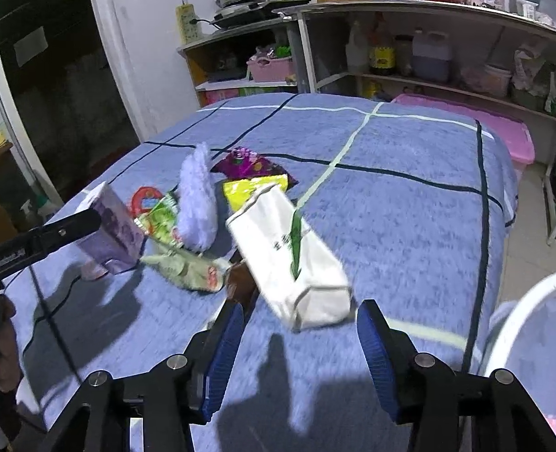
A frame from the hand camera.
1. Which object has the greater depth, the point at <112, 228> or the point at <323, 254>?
point at <112, 228>
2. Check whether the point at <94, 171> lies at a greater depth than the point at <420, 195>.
Yes.
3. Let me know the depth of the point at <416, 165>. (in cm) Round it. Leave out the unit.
26
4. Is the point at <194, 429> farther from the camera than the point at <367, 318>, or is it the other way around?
point at <194, 429>
